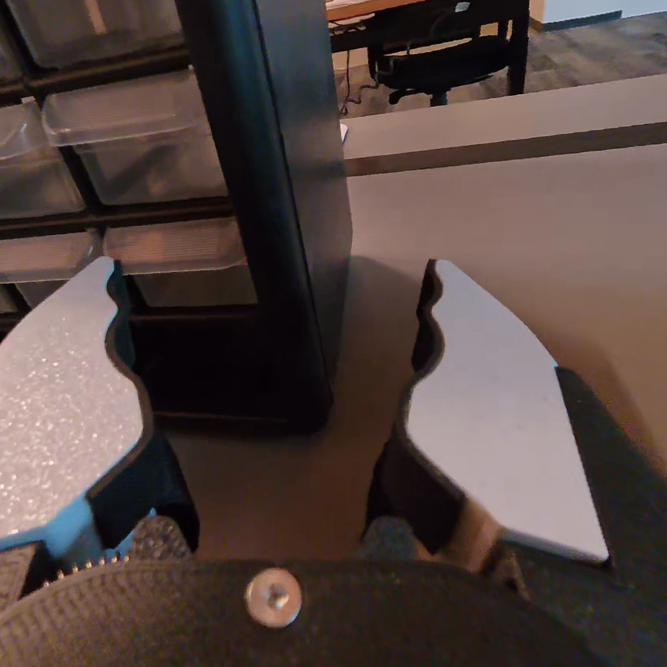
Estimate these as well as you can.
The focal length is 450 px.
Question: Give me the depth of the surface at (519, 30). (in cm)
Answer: About 161.0cm

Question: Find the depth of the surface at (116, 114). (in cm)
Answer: About 11.5cm

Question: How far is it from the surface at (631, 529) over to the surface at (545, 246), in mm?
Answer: About 256mm

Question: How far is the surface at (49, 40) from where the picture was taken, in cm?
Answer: About 11.0cm

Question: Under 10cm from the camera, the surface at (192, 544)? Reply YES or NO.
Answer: NO

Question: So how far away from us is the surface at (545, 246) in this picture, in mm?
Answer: About 296mm

